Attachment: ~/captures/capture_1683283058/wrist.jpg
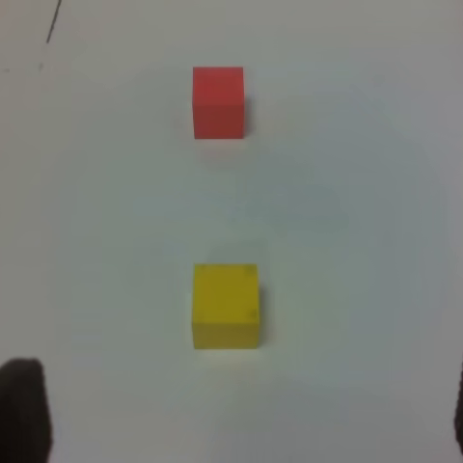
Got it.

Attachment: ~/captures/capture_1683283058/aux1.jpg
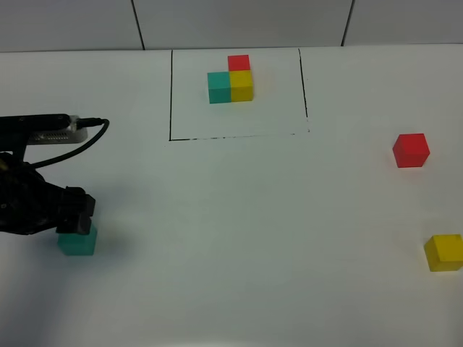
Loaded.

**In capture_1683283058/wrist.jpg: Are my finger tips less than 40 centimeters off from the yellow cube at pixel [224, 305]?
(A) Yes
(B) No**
A

